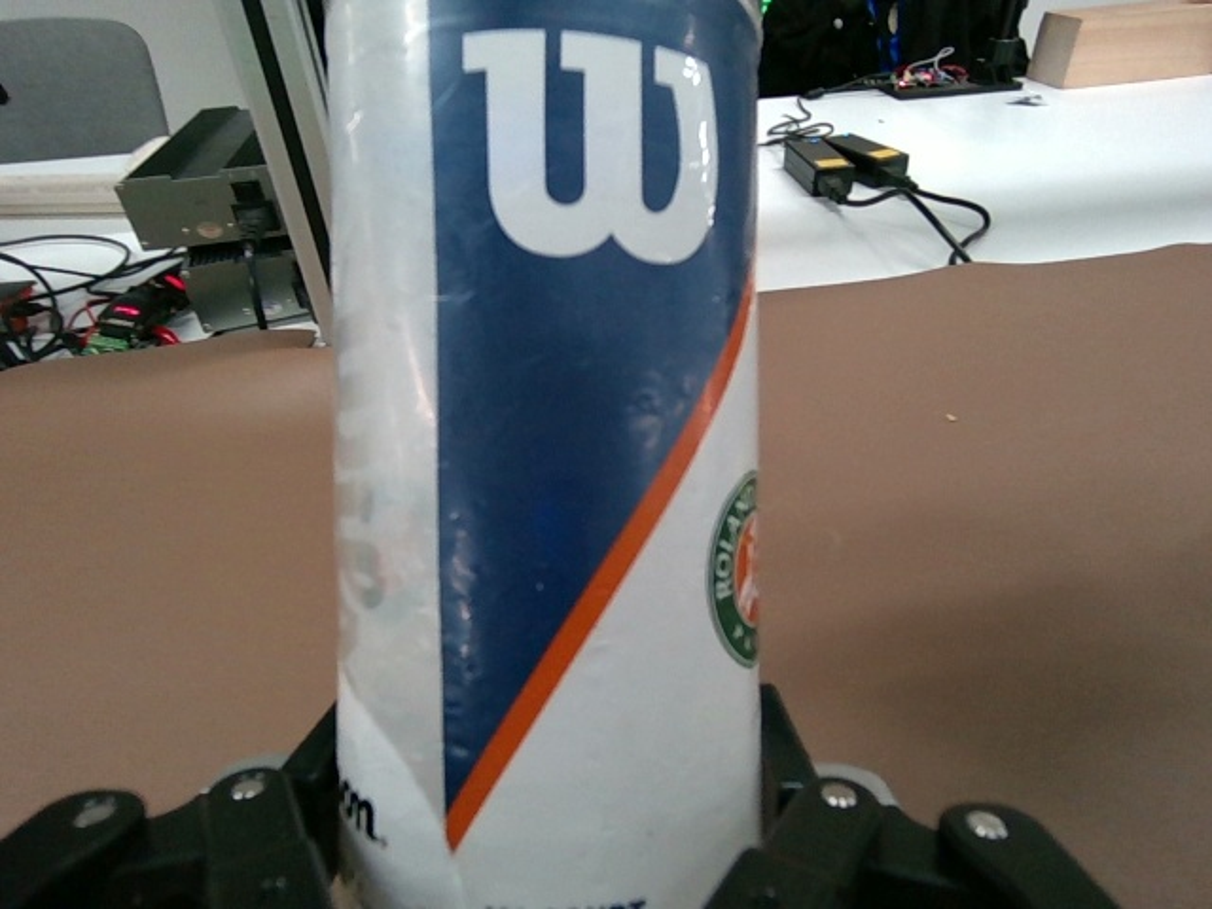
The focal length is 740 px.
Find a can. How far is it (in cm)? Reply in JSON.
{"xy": [544, 339], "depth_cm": 9.2}
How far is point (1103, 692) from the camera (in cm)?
28.9
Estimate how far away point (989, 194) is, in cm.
75.7
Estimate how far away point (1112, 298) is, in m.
0.547
